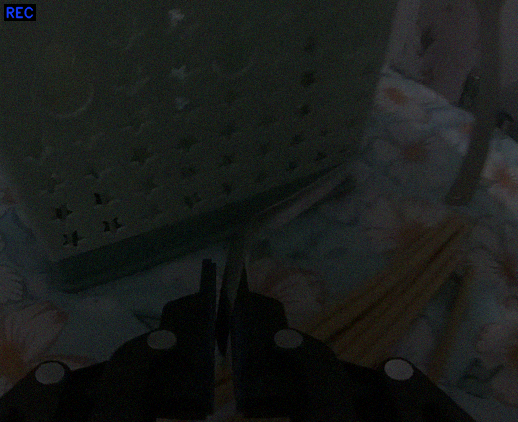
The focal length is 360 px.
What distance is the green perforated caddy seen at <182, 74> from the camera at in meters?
approximately 0.12 m
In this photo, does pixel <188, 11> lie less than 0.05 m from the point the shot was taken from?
no
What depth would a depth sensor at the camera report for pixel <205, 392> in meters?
approximately 0.07 m
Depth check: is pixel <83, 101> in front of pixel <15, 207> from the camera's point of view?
yes
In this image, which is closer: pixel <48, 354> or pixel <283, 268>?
pixel <48, 354>
